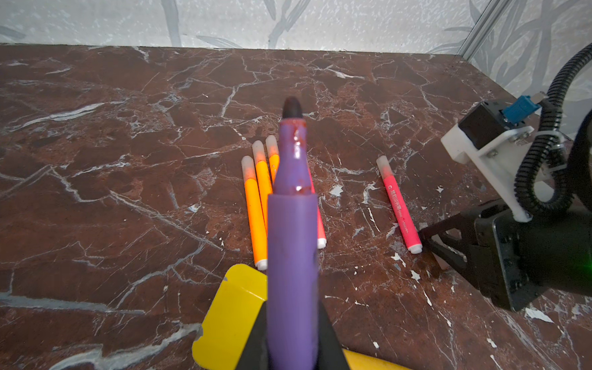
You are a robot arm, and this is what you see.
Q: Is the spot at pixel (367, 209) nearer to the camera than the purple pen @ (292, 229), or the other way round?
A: The purple pen @ (292, 229).
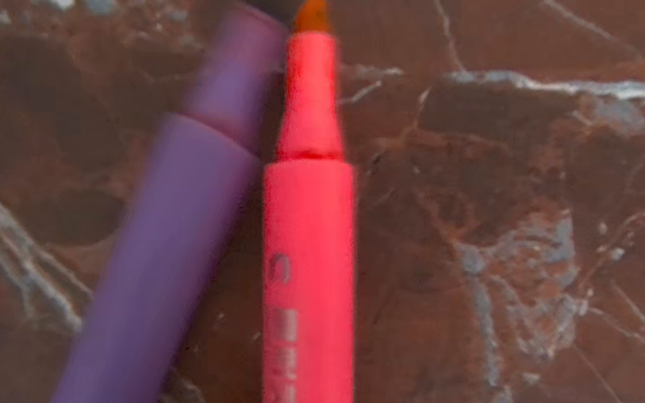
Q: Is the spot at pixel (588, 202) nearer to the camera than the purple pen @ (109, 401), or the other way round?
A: The purple pen @ (109, 401).
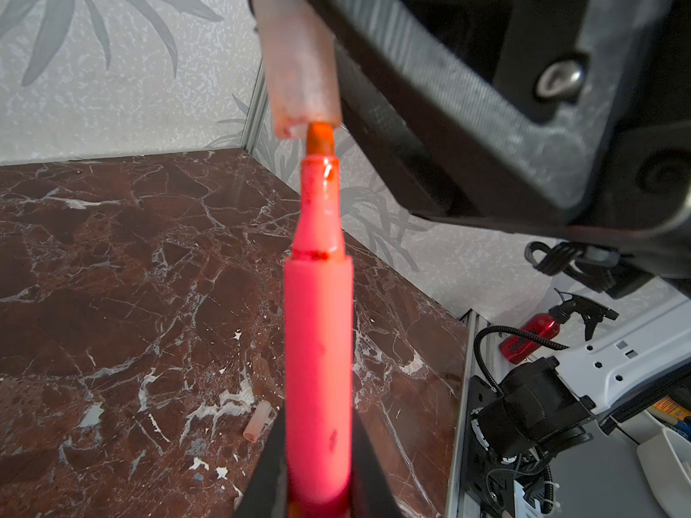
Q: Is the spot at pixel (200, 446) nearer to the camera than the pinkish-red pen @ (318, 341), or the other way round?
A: The pinkish-red pen @ (318, 341).
